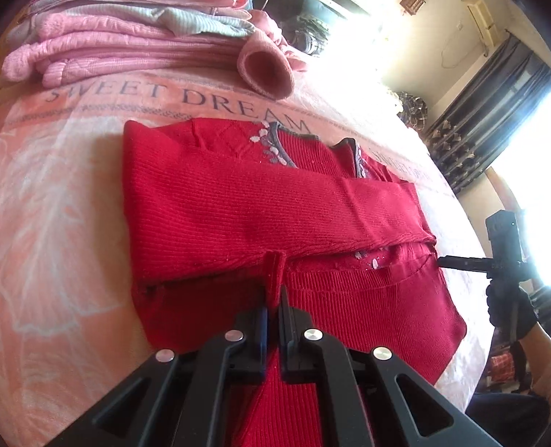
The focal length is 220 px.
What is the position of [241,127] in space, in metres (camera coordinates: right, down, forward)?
(-0.041, -0.118, 0.253)

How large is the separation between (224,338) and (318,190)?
19.6 centimetres

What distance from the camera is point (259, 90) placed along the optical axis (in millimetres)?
330

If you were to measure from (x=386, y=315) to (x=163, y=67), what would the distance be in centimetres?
46.4

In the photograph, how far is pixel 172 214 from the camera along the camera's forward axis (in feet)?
0.458

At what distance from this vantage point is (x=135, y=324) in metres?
0.103

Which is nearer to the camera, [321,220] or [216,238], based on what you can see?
[216,238]

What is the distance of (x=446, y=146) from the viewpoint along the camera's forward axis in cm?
201.8

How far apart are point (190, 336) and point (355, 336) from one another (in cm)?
13.2

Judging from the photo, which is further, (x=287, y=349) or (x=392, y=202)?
(x=392, y=202)

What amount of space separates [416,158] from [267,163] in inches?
27.81

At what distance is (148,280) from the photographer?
0.110m

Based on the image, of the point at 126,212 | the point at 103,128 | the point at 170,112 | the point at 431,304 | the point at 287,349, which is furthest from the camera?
the point at 431,304

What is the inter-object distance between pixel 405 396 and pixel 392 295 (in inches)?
7.21

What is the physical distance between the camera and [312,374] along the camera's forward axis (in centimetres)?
6.1

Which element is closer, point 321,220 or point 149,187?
point 149,187

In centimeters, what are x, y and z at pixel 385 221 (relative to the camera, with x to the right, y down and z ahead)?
(14.7, -0.4, 27.3)

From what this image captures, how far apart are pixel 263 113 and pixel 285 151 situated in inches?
3.33

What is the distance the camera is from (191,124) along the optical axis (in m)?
0.211

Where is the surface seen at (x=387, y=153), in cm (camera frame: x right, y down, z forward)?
(28.5, -18.0, 49.9)

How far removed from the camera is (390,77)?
5.604 feet

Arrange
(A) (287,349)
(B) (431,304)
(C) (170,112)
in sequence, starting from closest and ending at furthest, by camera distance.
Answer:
(A) (287,349)
(C) (170,112)
(B) (431,304)

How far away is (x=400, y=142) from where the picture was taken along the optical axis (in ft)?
2.188
